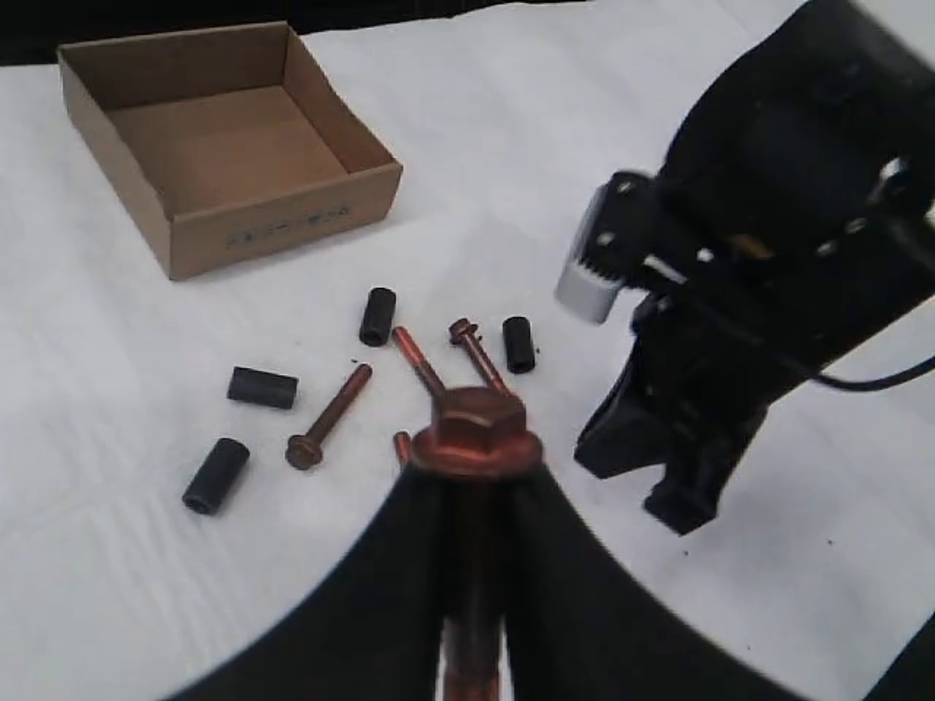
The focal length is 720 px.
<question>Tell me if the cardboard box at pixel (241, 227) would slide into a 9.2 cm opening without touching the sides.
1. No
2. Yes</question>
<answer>1</answer>
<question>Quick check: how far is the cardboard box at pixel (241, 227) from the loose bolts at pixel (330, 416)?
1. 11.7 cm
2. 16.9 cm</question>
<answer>1</answer>
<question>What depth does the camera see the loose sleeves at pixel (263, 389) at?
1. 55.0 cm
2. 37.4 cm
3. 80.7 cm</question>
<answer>2</answer>
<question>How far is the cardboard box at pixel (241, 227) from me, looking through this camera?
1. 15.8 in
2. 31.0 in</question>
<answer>1</answer>
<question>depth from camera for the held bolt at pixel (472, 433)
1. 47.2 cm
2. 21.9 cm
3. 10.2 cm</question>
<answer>3</answer>
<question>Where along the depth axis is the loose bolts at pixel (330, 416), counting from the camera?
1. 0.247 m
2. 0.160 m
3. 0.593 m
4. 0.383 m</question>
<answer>4</answer>
